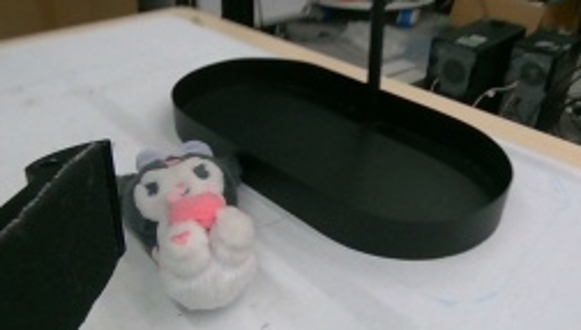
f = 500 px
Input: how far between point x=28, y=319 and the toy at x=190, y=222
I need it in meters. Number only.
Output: 0.177
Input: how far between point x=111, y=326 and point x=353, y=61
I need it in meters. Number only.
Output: 2.218
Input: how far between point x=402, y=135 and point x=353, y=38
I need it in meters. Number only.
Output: 2.325
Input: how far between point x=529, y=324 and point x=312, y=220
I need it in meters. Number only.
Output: 0.135
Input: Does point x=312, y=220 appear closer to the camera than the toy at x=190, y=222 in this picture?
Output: no
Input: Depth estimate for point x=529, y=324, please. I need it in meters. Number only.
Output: 0.262
